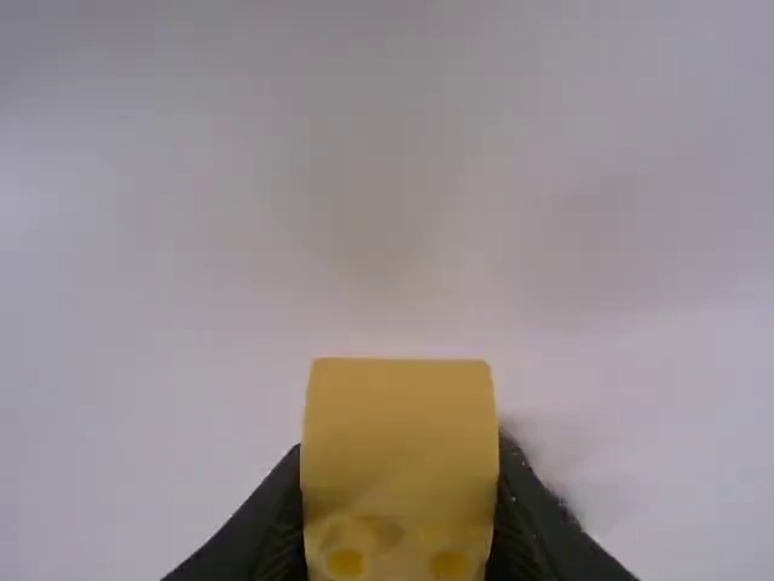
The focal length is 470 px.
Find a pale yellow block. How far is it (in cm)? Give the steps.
Location: (399, 447)
Edge pixels: (301, 469), (497, 469)
Apparent span = 497 - 301 = 196 px
Physical span ≈ 3.2 cm
Depth = focal length · physical span / apparent span = 470 · 3.2 / 196 = 7.7 cm
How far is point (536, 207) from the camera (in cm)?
13.3
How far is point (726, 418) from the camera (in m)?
0.182
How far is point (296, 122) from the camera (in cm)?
11.8
